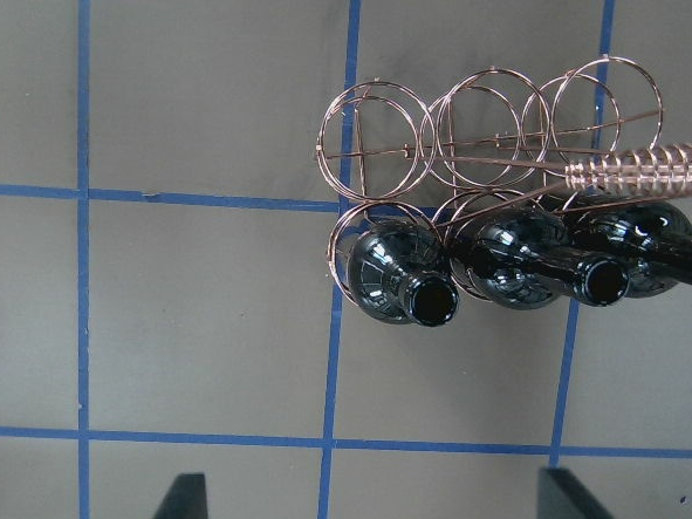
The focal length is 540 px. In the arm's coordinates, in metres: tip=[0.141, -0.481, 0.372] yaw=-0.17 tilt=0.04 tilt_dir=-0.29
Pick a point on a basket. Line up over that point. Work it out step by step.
Basket: at (378, 130)
Spot straight below the gripper: (328, 304)
Offset right in the image ~ 0.048 m
Offset up in the image ~ 0.164 m
Image right, in the arm's axes = (cos(yaw), sin(yaw)) = (cos(-0.17), sin(-0.17)) = (0.986, -0.169)
Image up, in the arm's axes = (-sin(yaw), cos(yaw)) = (0.169, 0.986)
Move = offset right * image right + offset up * image up = 0.048 * (0.986, -0.169) + 0.164 * (0.169, 0.986) = (0.075, 0.154) m
Target = tip + move = (0.141, -0.481) + (0.075, 0.154) = (0.216, -0.327) m
Length of the move = sqrt(0.075**2 + 0.154**2) = 0.171 m
Lined up before the move (within 0.02 m)? 0.171 >= 0.02, so no
